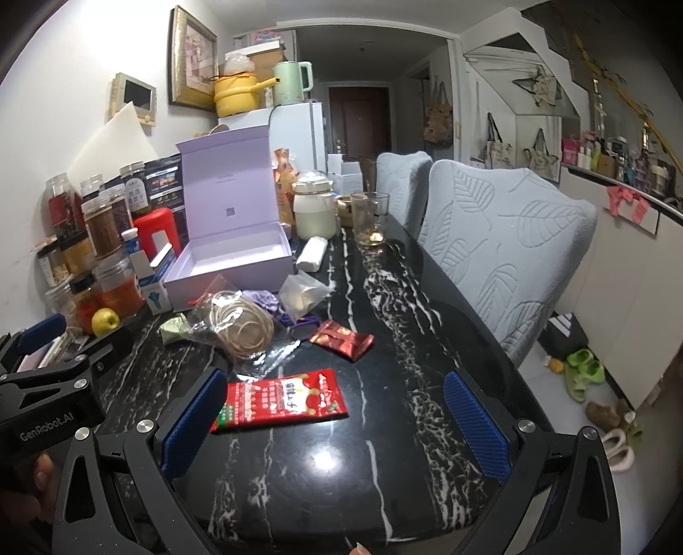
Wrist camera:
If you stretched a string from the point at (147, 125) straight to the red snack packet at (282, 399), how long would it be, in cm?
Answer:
91.0 cm
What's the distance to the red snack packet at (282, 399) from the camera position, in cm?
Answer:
23.4 cm
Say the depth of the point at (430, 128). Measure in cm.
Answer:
199.9 cm
